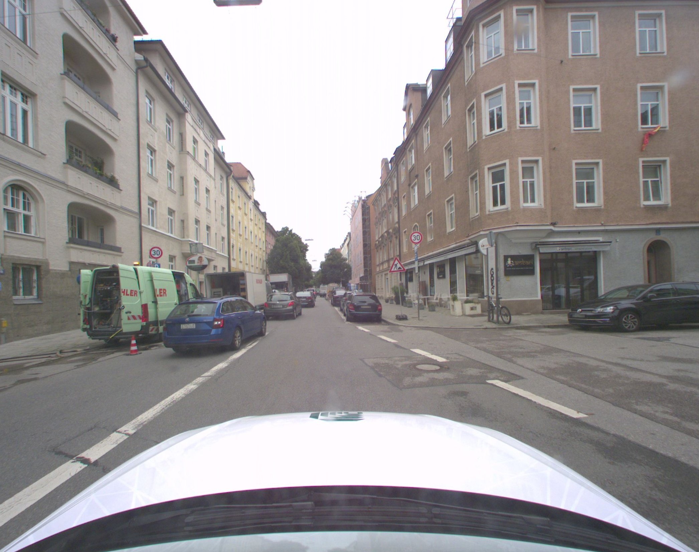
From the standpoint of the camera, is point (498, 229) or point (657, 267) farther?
point (657, 267)

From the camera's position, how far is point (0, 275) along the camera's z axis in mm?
10843

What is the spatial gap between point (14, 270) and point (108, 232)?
637cm

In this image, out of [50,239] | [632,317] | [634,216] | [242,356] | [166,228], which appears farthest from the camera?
[166,228]

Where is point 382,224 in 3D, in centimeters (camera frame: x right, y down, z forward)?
(410, -639, 4168)

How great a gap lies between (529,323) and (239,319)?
10.0 meters

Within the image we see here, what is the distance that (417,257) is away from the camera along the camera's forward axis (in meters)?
26.8

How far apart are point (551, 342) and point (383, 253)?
109 feet

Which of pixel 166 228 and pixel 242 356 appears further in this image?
pixel 166 228

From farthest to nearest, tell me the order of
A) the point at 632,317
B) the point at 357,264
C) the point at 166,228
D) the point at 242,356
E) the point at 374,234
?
the point at 357,264, the point at 374,234, the point at 166,228, the point at 632,317, the point at 242,356

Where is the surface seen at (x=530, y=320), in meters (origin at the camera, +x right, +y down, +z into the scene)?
(6.91, 1.71, 12.82)

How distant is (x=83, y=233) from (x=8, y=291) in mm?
6845

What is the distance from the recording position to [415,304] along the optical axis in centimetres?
2226

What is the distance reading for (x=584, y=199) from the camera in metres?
15.8

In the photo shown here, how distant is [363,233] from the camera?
178 ft

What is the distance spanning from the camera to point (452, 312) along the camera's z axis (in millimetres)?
16165

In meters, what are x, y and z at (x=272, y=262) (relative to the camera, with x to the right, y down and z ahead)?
(-14.60, -2.42, 60.34)

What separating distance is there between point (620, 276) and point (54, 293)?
976 inches

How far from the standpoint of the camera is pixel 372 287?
51.3 m

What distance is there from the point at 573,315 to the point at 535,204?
20.0 feet

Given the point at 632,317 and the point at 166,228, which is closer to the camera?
the point at 632,317

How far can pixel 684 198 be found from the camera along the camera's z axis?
15.6 meters

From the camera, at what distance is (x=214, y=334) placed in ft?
24.7
